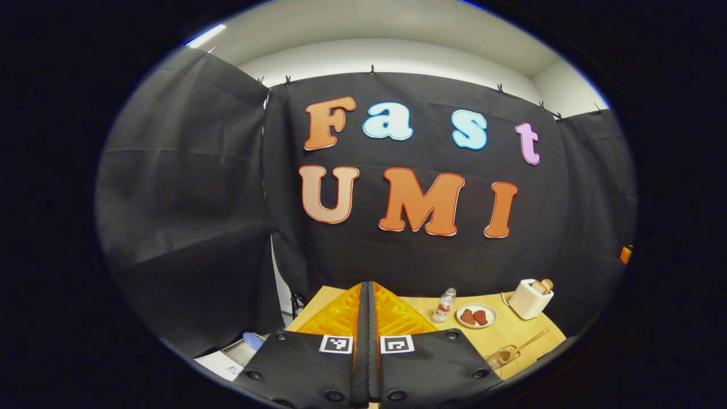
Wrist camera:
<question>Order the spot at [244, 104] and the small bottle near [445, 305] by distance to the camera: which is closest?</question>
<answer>The small bottle near [445, 305].</answer>
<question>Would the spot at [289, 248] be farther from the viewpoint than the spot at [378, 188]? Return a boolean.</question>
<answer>True</answer>
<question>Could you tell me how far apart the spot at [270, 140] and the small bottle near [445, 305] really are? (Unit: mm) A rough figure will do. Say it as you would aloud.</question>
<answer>One thousand one hundred twenty-one millimetres.</answer>
